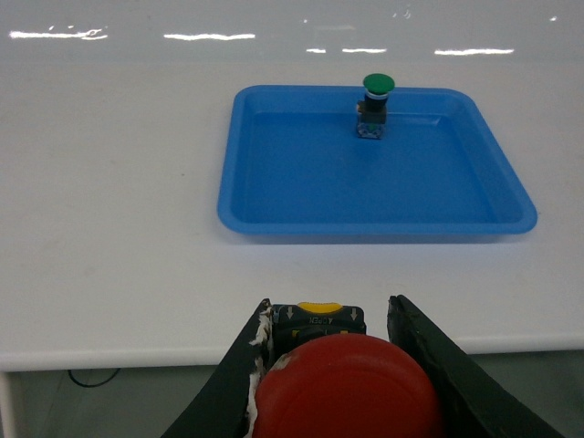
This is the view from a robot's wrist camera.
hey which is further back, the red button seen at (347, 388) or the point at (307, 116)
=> The point at (307, 116) is more distant.
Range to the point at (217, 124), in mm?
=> 522 mm or so.
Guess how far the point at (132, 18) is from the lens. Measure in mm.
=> About 611 mm.
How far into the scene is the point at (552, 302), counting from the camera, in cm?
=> I'd estimate 35.9 cm.
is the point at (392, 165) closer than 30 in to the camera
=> yep
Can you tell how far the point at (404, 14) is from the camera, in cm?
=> The camera is 61.4 cm from the point at (404, 14).
